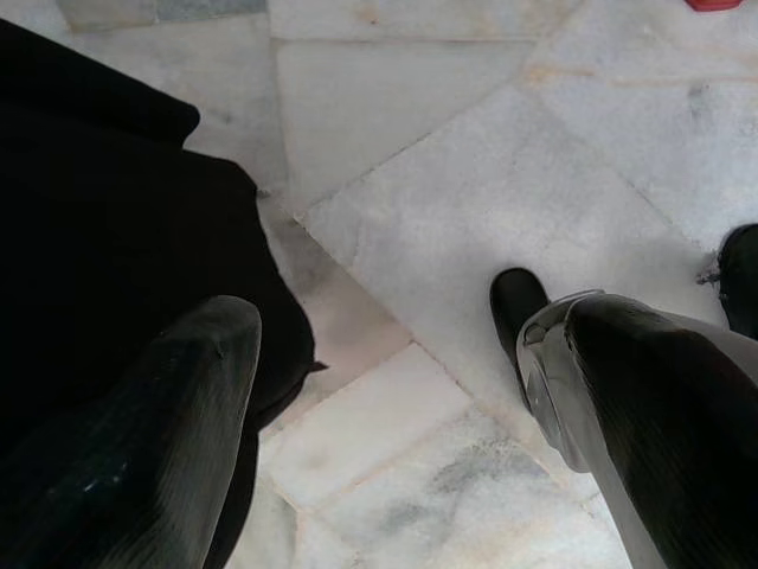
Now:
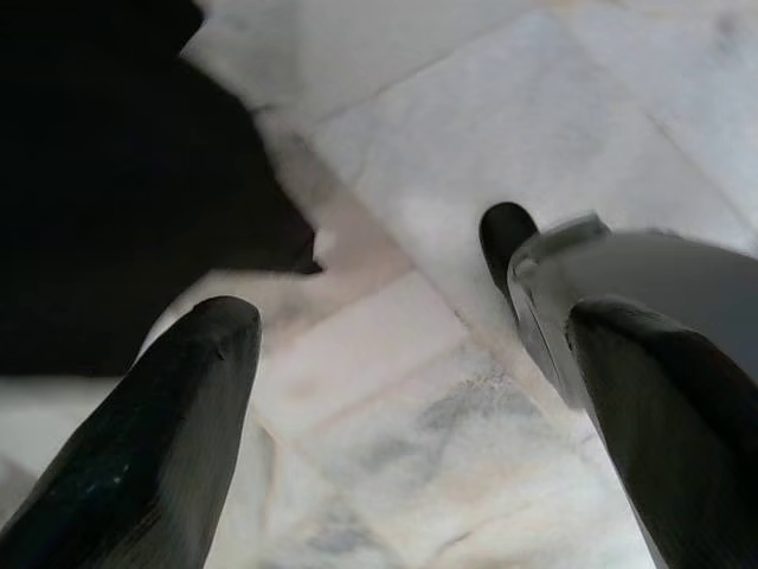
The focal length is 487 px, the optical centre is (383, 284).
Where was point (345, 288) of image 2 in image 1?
[349, 364]
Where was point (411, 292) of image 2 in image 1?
[412, 364]
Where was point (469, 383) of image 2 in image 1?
[475, 448]
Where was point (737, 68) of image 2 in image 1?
[709, 130]
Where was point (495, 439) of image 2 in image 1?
[504, 499]
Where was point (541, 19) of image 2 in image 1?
[517, 95]
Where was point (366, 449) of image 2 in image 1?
[382, 515]
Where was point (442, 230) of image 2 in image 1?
[437, 303]
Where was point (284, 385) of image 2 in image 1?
[299, 458]
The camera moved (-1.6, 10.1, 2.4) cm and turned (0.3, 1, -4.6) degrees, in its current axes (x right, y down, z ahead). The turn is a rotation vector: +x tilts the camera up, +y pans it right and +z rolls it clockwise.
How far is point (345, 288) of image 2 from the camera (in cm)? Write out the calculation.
In image 1: (349, 364)
Lens distortion: small
Without the rotation = (349, 364) rotated by (-0.3, -1, 4.6) degrees = (334, 363)
Shift in y = 363 - 288 = 75 px
Pixels from centre = 363 - 284 = 79 px
Depth = (focal length * move down - pixels from centre * move ahead) / shift = (487 * 10.1 - 79 * 2.4) / 75 = (4918.7 - 189.6) / 75 = 4729.1 / 75 = 63.1 cm
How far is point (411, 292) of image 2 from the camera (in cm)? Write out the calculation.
In image 1: (412, 364)
Lens distortion: small
Without the rotation = (412, 364) rotated by (-0.3, -1, 4.6) degrees = (397, 368)
Shift in y = 368 - 292 = 76 px
Pixels from centre = 368 - 284 = 84 px
Depth = (focal length * move down - pixels from centre * move ahead) / shift = (487 * 10.1 - 84 * 2.4) / 76 = (4918.7 - 201.6) / 76 = 4717.1 / 76 = 62.1 cm
